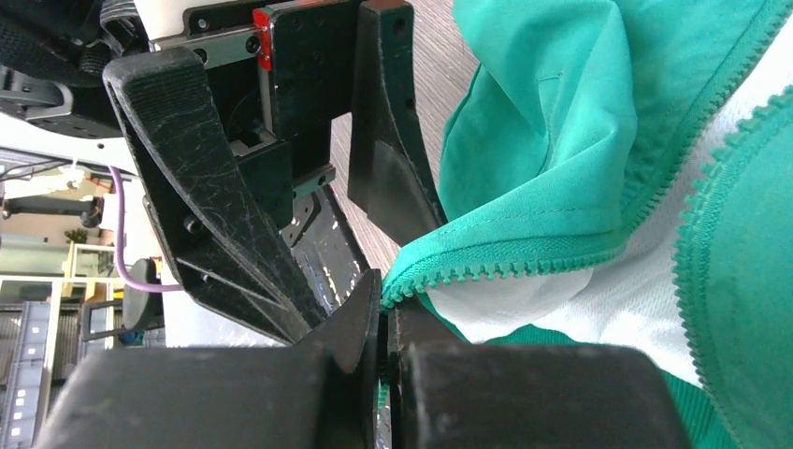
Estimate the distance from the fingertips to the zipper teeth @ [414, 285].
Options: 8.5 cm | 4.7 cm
4.7 cm

